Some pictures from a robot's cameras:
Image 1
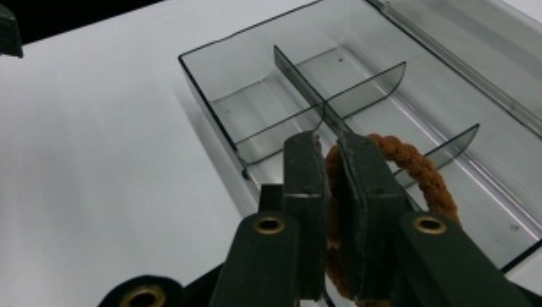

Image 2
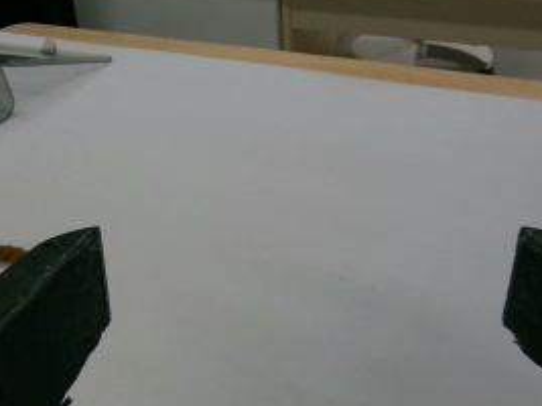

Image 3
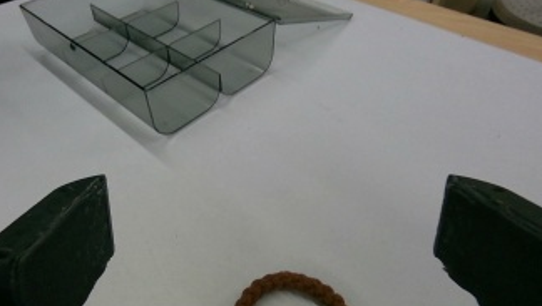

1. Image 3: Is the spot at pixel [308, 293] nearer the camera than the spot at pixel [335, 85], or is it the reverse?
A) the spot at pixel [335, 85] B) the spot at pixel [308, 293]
B)
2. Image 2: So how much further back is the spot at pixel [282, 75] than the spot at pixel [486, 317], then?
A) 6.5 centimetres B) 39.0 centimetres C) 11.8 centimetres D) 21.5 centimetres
D)
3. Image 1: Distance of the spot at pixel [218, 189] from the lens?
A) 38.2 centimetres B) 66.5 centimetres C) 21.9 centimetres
C)
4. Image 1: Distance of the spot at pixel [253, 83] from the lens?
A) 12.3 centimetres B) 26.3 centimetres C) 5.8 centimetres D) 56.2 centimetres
B)
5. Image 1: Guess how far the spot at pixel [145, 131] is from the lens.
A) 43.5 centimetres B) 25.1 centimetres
B)
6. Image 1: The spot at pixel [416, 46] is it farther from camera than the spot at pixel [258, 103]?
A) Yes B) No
B)
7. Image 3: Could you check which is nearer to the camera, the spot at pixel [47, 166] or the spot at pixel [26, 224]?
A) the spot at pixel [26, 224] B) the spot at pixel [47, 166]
A)
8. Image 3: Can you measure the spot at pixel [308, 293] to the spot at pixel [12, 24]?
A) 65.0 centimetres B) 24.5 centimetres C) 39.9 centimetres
C)
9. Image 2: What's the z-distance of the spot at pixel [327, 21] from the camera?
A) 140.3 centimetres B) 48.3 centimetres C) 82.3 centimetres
A)
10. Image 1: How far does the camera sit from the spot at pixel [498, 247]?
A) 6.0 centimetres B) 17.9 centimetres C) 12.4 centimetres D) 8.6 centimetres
B)
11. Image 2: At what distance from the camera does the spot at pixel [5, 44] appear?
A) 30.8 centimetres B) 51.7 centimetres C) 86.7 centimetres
B)
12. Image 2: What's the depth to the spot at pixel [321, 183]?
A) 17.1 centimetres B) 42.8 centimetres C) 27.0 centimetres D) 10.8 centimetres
C)
